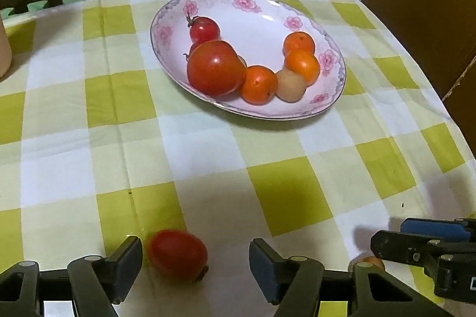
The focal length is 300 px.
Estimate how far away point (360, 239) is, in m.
0.210
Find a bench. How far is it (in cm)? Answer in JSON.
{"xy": [56, 160], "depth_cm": 20.6}
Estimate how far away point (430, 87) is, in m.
0.312
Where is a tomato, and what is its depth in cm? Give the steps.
Location: (177, 260)
Edge pixels: (177, 229), (177, 281)
Span in the image = 281 − 229 = 52 px
Real span ≈ 3.1 cm
Distance from the camera = focal length × real span / span in the image = 300 × 3.1 / 52 = 17.9 cm
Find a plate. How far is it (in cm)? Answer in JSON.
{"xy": [239, 10], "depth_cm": 29.6}
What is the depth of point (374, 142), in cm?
25.7
